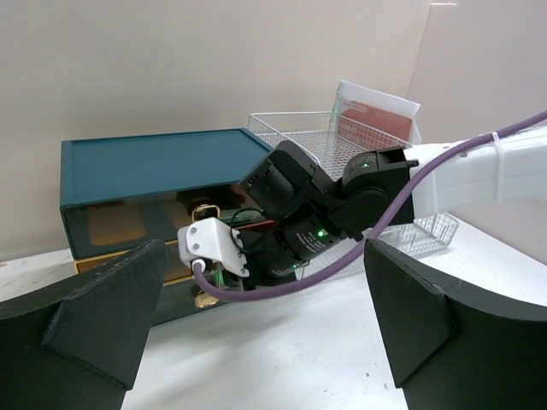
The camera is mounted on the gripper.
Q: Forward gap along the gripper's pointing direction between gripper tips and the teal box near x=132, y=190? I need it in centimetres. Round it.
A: Roughly 20 cm
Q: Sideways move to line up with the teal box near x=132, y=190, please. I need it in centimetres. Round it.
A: 17 cm left
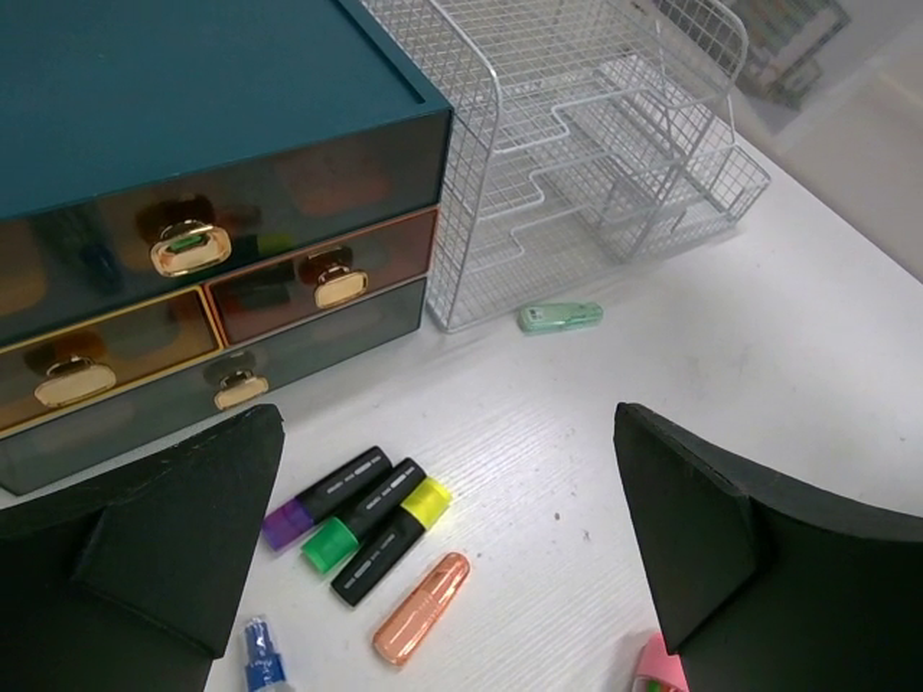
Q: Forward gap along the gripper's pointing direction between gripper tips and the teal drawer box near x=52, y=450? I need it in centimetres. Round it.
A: Roughly 10 cm
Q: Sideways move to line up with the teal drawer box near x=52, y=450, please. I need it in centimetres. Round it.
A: 27 cm left
